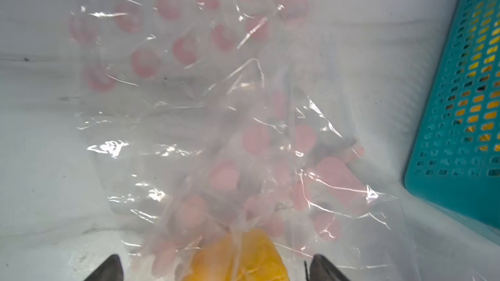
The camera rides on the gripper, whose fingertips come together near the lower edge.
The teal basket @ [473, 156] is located 26cm from the end effector's fingertips.
